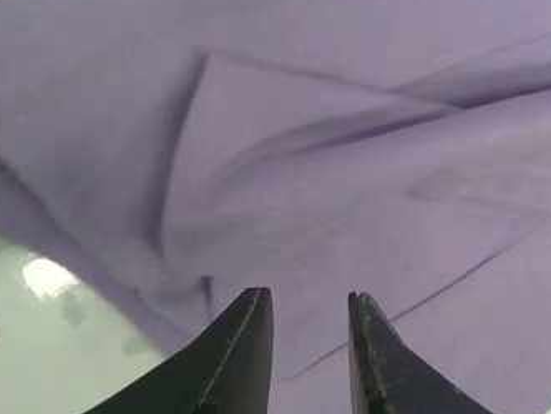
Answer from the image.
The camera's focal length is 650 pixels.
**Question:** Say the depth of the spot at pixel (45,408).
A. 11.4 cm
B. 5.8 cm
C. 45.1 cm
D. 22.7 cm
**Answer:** D

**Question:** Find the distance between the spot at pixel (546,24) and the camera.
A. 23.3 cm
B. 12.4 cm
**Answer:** A

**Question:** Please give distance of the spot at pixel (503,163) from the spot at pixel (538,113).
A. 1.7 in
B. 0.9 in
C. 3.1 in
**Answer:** B

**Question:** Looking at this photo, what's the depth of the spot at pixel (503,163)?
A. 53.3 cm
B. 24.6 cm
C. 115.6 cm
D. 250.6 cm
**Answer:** B

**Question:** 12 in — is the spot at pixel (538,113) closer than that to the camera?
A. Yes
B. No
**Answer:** A

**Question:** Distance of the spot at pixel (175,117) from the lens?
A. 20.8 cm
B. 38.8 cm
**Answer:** A

